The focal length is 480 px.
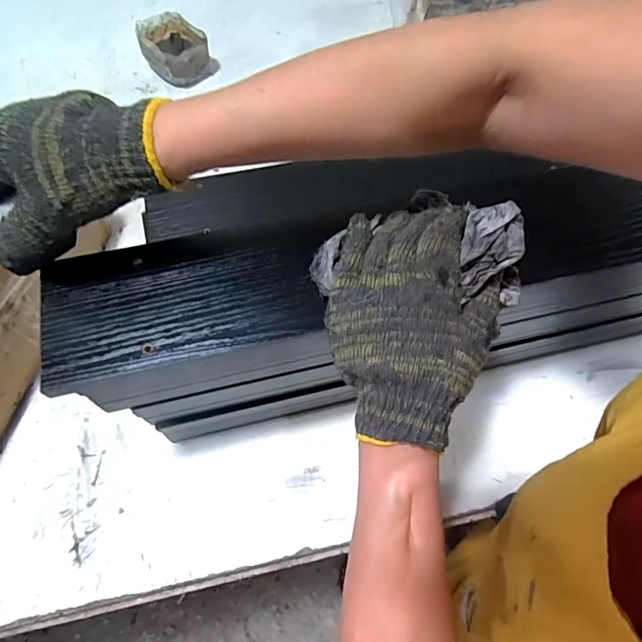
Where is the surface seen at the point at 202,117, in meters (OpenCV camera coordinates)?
(-0.065, -0.112, 0.265)

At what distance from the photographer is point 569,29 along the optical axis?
231 millimetres

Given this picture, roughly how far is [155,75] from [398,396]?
26.63 inches

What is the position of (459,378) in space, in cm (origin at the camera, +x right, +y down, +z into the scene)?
(8.2, 3.4, 28.1)

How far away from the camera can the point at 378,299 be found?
0.287 meters

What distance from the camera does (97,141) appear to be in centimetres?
26.3

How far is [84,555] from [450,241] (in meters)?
0.431

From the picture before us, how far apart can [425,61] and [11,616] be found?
0.543 meters

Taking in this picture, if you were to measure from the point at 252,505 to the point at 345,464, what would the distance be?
100 mm

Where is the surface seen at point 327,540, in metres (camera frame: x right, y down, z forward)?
(0.007, 0.212, 0.458)

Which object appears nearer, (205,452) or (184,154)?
(184,154)

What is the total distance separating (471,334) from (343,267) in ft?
0.299

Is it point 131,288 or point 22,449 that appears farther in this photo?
point 22,449

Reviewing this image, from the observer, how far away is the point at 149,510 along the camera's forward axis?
18.27 inches

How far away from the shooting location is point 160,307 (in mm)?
336

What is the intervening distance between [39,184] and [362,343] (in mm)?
204

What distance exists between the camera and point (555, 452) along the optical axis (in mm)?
491

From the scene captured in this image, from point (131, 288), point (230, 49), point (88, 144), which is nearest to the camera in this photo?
point (88, 144)

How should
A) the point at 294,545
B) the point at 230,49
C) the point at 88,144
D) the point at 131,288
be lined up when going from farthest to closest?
the point at 230,49 → the point at 294,545 → the point at 131,288 → the point at 88,144

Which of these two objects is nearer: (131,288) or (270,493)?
(131,288)

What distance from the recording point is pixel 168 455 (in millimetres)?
489

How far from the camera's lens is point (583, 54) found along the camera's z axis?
0.738ft

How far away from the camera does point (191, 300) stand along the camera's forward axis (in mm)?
341
